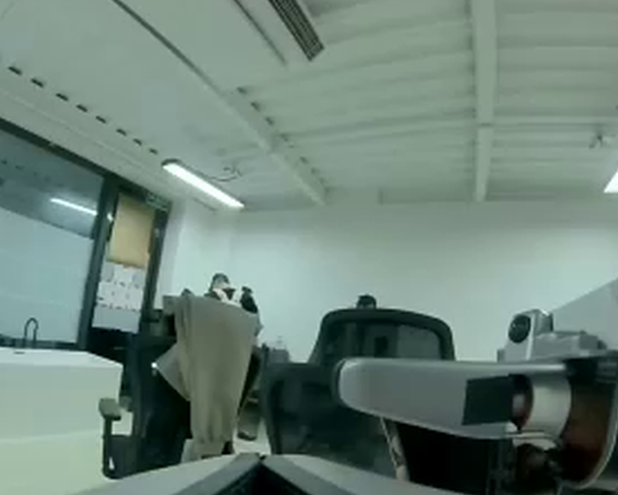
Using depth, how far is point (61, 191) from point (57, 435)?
Approximately 2.44 metres.
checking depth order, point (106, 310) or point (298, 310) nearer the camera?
Point (106, 310).
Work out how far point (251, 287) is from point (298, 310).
Approximately 0.69 metres.
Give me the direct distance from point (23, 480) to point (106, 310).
Approximately 2.23 metres.
